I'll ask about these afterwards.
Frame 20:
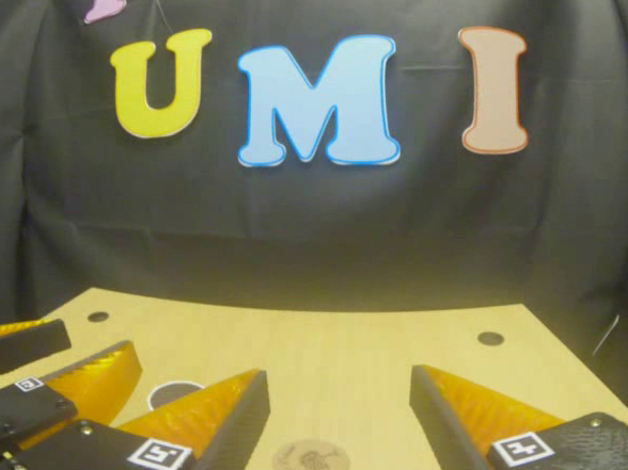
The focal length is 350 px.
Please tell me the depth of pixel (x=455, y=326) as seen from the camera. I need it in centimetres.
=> From the lens, pixel (x=455, y=326) is about 63.4 cm away.
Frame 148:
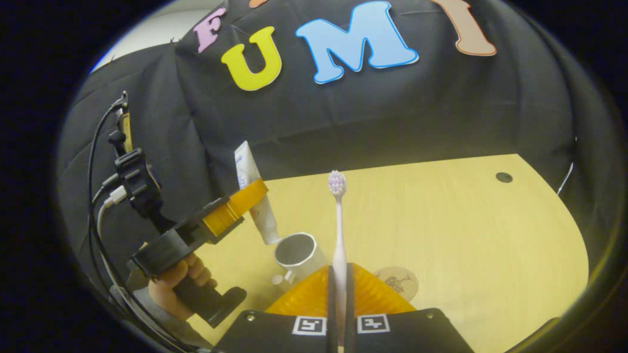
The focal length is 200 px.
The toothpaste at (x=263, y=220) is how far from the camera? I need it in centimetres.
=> The distance from the camera to the toothpaste at (x=263, y=220) comes out to 26.2 cm.
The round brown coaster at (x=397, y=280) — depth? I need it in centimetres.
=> The camera sees the round brown coaster at (x=397, y=280) at a depth of 24.6 cm.
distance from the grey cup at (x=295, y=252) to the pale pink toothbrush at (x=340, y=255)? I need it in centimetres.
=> Going straight from the grey cup at (x=295, y=252) to the pale pink toothbrush at (x=340, y=255) covers 19.8 cm.
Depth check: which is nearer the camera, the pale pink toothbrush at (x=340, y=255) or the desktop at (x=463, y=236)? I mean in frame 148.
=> Between the pale pink toothbrush at (x=340, y=255) and the desktop at (x=463, y=236), the one more in the foreground is the pale pink toothbrush.
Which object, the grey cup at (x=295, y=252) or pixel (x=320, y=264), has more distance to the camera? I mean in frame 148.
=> In terms of distance to the camera, between the grey cup at (x=295, y=252) and pixel (x=320, y=264) the larger belongs to the grey cup at (x=295, y=252).
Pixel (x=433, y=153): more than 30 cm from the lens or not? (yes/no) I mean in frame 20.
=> Yes.
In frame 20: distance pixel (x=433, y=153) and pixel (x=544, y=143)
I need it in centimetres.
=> Going straight from pixel (x=433, y=153) to pixel (x=544, y=143) covers 24.8 cm.
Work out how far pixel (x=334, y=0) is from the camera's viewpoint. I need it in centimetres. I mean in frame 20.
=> The picture puts pixel (x=334, y=0) at a depth of 57.6 cm.
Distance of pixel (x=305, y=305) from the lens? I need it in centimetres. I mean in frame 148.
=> The picture puts pixel (x=305, y=305) at a depth of 8.1 cm.
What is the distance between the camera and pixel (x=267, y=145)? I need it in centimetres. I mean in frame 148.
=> The camera depth at pixel (x=267, y=145) is 81.3 cm.
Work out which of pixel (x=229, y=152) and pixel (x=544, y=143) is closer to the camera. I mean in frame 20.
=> Weighing pixel (x=229, y=152) against pixel (x=544, y=143) for camera distance, the nearer is pixel (x=544, y=143).
